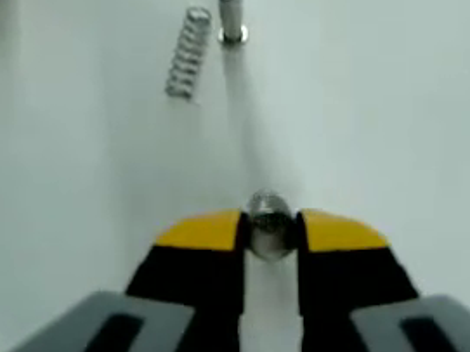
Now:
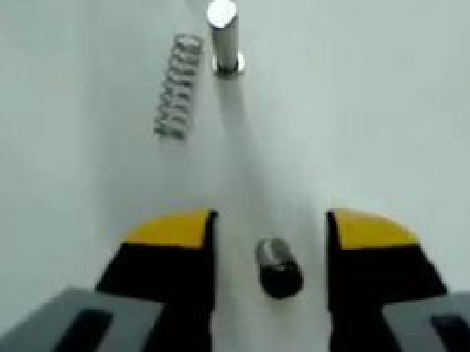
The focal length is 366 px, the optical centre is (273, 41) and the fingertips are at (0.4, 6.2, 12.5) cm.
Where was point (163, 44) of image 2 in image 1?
[176, 16]
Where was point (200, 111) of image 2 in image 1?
[206, 77]
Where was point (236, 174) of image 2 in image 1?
[237, 134]
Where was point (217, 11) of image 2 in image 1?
out of view
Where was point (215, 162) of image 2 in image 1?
[220, 122]
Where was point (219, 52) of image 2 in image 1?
[225, 24]
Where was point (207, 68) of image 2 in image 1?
[214, 38]
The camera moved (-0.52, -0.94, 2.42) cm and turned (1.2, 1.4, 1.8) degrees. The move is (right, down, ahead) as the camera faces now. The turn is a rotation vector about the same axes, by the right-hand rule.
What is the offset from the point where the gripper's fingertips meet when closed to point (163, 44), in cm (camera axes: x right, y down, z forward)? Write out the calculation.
Same point in image 1: (176, 16)
Lens distortion: small
With the camera's turn undone = (176, 16) rotated by (-1.2, -1.4, -1.8) degrees = (166, 27)
Parallax in y = 27 - 44 = -17 px
Pixels from centre = 27 - 41 = -14 px
Depth = (focal length · move down - pixels from centre · move ahead) / parallax = (366 · (-0.94) - (-14) · 2.42) / (-17) = (-344.04 - (-33.88)) / (-17) = -310.16 / (-17) = 18.2 cm
Right of the camera = (x - centre x) · depth / focal length = (163 - 273) · 18.2 / 366 = -5.5 cm
Down from the camera = (y - centre y) · depth / focal length = (44 - 41) · 18.2 / 366 = 0.1 cm
From the fingertips = (right, down, depth) - fingertips = (-5.5, 0.1, 18.2) - (0.4, 6.2, 12.5) = (-5.9, -6.1, 5.7) cm
Would the fingertips close on that exact spot? no
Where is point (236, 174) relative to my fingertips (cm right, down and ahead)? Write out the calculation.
Same point in image 1: (237, 134)
Lens distortion: too large to triangulate
Depth ≈ 16.8 cm
Right of the camera ≈ -1.8 cm
Down from the camera ≈ 6.4 cm
From the fingertips = (right, down, depth) - fingertips = (-1.8, 6.4, 16.8) - (0.4, 6.2, 12.5) = (-2.2, 0.2, 4.3) cm
Would the fingertips close on that exact spot? no
